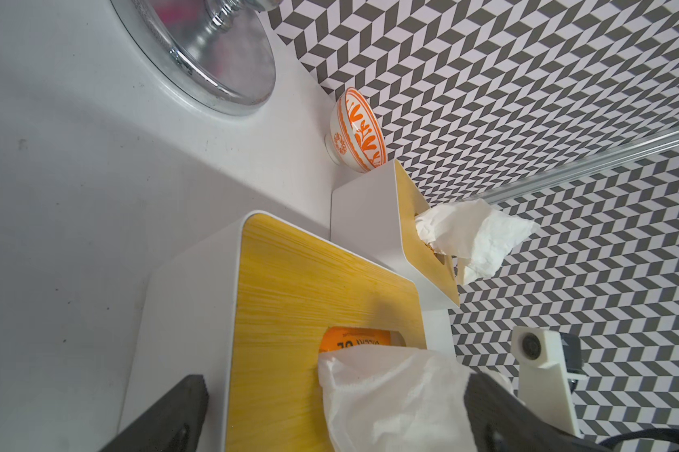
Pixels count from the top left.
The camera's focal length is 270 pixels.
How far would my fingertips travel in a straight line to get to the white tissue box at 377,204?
The straight-line distance between the gripper tips and the white tissue box at 377,204 is 239 mm.
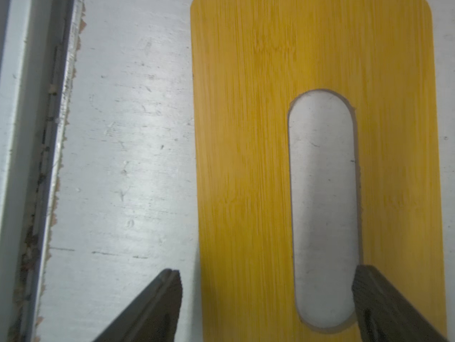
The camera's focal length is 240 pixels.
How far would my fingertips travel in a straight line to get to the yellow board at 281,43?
The straight-line distance between the gripper tips and the yellow board at 281,43 is 100 mm.
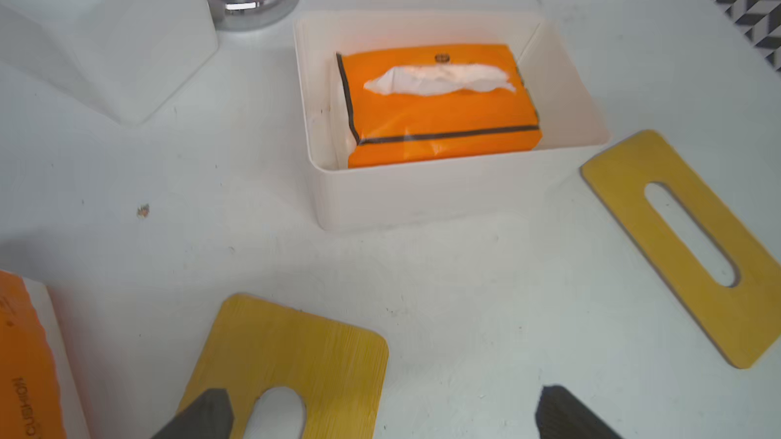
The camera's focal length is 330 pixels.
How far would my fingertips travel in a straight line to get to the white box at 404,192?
The straight-line distance between the gripper tips and the white box at 404,192 is 156 mm.
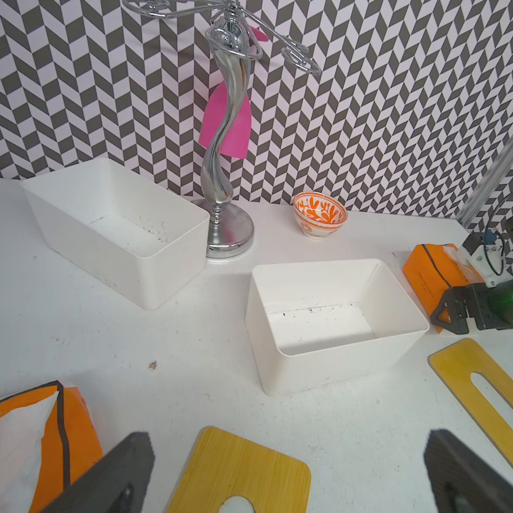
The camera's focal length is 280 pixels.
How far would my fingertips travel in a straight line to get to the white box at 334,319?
The straight-line distance between the gripper tips and the white box at 334,319 is 387 mm.
